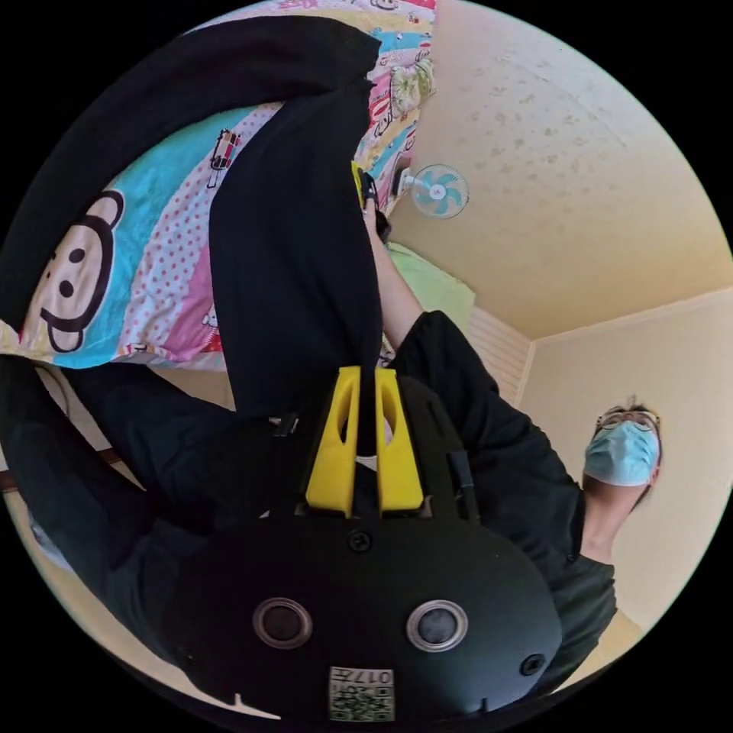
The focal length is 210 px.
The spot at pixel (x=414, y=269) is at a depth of 2.3 m.
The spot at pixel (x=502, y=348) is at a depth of 2.9 m.
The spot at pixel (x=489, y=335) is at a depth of 2.9 m.
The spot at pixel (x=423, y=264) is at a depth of 2.3 m.
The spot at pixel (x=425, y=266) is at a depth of 2.3 m.
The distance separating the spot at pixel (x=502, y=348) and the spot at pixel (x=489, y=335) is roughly 0.3 m.
